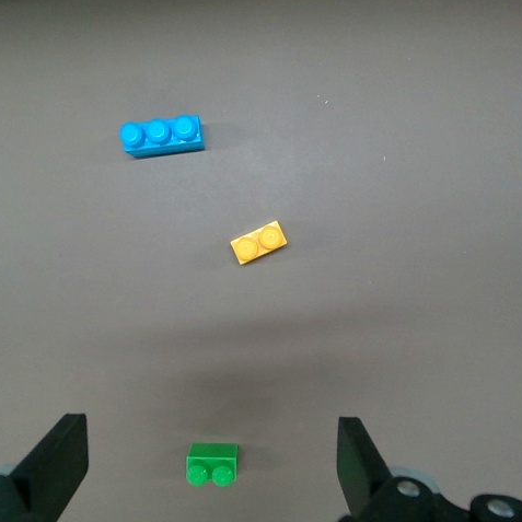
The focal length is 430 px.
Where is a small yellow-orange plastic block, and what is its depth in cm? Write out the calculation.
Pixel: (264, 240)
Opposite edges: (236, 253), (281, 232)
Size in the image = √((281 − 236)² + (253 − 232)²) = 50 px
True size ≈ 6.0 cm
Depth = focal length × true size / size in the image = 430 × 6.0 / 50 = 51.6 cm
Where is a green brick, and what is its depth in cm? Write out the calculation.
Pixel: (210, 461)
Opposite edges: (186, 463), (236, 465)
Size in the image = √((236 − 186)² + (465 − 463)²) = 50 px
True size ≈ 6.2 cm
Depth = focal length × true size / size in the image = 430 × 6.2 / 50 = 53.3 cm
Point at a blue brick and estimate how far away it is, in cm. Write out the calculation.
Pixel: (159, 136)
Opposite edges: (121, 142), (201, 131)
Size in the image = √((201 − 121)² + (142 − 131)²) = 81 px
True size ≈ 9.5 cm
Depth = focal length × true size / size in the image = 430 × 9.5 / 81 = 50.4 cm
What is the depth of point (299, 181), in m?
0.539
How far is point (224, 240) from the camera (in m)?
0.547
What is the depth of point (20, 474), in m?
0.114
